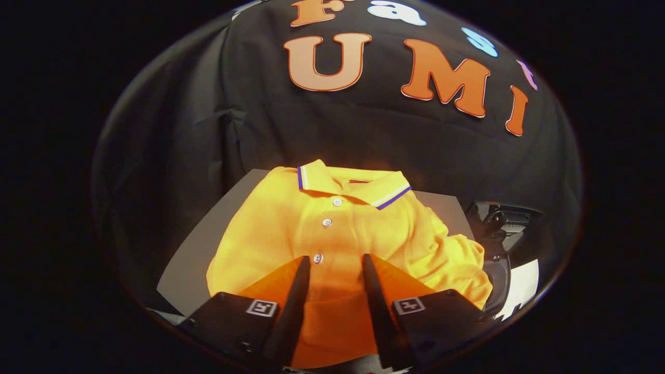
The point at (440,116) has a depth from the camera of 48.5 centimetres.
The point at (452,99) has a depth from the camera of 41.9 centimetres.
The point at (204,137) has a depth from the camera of 49.1 centimetres.
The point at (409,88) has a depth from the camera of 44.2 centimetres.
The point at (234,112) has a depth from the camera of 55.8 centimetres.
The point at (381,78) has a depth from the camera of 43.7 centimetres.
